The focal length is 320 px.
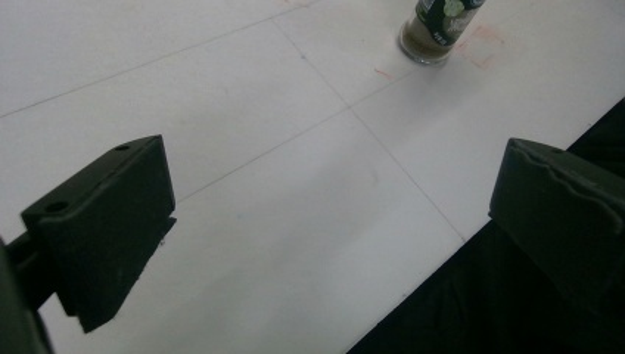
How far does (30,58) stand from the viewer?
185mm

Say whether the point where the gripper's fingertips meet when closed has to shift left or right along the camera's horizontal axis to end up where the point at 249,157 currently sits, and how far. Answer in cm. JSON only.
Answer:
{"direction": "left", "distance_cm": 4.0}

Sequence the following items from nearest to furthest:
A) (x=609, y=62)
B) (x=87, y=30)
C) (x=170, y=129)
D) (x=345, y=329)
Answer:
(x=345, y=329) → (x=170, y=129) → (x=87, y=30) → (x=609, y=62)

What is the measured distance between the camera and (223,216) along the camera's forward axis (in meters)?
0.163

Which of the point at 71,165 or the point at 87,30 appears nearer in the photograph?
the point at 71,165

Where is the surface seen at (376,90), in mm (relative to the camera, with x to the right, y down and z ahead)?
(43, -59, 216)

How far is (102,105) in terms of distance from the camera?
17.9 cm

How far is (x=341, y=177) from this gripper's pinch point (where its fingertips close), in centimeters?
7.7

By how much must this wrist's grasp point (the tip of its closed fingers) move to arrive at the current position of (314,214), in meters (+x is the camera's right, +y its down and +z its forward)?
(-0.004, 0.025, 0.064)

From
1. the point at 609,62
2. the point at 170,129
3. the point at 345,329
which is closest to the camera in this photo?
the point at 345,329

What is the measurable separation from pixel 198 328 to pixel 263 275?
36 mm

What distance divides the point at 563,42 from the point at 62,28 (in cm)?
38.0

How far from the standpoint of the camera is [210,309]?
144 millimetres

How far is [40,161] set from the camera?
0.160m

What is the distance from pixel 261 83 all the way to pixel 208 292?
0.418 feet

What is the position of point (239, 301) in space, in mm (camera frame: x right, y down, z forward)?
(-34, 57, 147)

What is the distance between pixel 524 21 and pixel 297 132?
23.9 centimetres

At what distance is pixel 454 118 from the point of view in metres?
0.217

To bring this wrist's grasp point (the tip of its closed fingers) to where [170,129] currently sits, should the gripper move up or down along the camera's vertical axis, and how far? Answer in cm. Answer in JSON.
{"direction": "up", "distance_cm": 2.2}

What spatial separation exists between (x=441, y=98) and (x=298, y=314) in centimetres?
17.0

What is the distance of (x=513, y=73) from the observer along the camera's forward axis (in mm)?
246

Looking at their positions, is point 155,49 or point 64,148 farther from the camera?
point 155,49

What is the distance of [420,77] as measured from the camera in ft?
0.750

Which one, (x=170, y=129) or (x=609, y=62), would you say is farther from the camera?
(x=609, y=62)

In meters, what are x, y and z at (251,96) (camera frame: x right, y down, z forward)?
(-0.038, -0.050, 0.198)

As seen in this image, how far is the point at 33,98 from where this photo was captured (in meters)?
0.174

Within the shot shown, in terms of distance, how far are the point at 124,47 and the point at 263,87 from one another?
9.0 cm
